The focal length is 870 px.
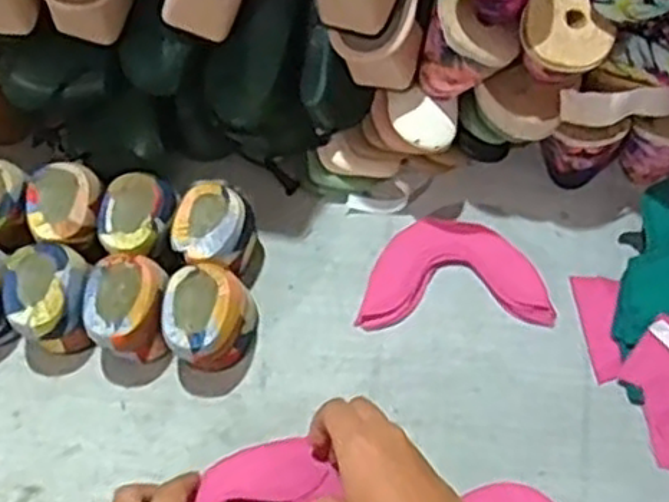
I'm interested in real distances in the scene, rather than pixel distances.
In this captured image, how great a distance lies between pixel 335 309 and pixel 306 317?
2.2cm

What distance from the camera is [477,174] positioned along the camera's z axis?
0.70 m

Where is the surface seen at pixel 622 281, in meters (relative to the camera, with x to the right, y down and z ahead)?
(0.212, 0.023, 0.633)

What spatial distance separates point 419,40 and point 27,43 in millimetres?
269

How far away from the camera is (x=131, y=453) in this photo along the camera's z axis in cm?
60.3

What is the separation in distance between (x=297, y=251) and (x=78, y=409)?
18.7cm

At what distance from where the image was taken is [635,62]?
56.5cm

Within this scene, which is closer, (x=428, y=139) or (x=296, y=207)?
(x=428, y=139)

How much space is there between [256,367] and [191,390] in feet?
0.15

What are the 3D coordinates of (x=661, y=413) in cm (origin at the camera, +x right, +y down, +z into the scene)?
(22.2, 11.1, 59.0)

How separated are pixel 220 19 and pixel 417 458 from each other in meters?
0.30

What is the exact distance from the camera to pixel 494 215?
26.59 inches

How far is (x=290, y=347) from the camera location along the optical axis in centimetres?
63.7

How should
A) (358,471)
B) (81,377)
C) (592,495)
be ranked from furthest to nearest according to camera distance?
(81,377) > (592,495) > (358,471)

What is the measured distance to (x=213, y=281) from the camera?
0.58 m

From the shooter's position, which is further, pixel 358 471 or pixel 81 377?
pixel 81 377

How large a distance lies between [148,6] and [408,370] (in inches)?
12.16

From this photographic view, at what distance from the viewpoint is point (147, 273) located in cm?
59.1

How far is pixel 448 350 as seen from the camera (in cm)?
62.4

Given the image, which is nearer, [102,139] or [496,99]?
[496,99]

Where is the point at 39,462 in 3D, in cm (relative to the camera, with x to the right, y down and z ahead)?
(-18.9, 13.5, 60.0)

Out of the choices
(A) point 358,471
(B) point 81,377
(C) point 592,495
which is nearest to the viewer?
(A) point 358,471

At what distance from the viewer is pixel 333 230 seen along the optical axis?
680 mm
